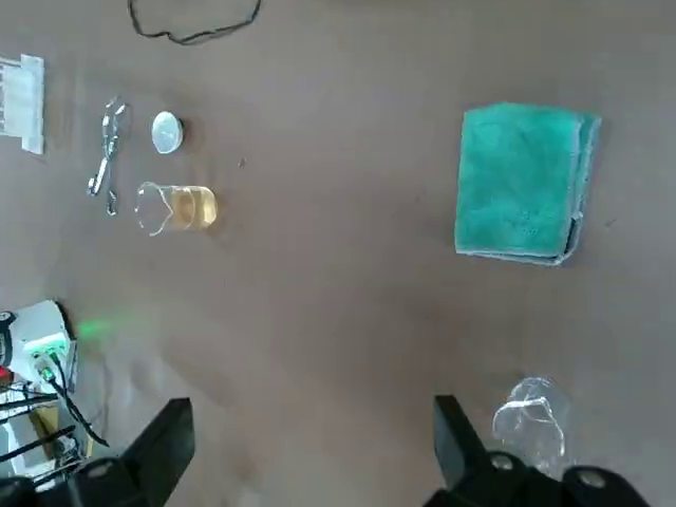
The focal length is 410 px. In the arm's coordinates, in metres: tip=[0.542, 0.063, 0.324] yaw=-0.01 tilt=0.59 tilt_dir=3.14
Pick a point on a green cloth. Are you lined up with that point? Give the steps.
Green cloth: at (524, 153)
Spot straight below the gripper: (506, 275)
Error right in the image ≈ 0.017 m
Error up in the image ≈ 0.120 m
Image right, in the arm's axes = (cos(yaw), sin(yaw)) = (cos(-0.01), sin(-0.01)) = (1.000, -0.010)
Image up, in the arm's axes = (-sin(yaw), cos(yaw)) = (0.010, 1.000)
Move = error right × image right + error up × image up = 0.017 × (1.000, -0.010) + 0.120 × (0.010, 1.000) = (0.018, 0.120) m
New position = tip + move = (0.542, 0.063) + (0.018, 0.120) = (0.560, 0.183) m
Length of the move = √(0.018² + 0.120²) = 0.121 m
Lined up (within 0.02 m)? 0.121 ≥ 0.02, so no
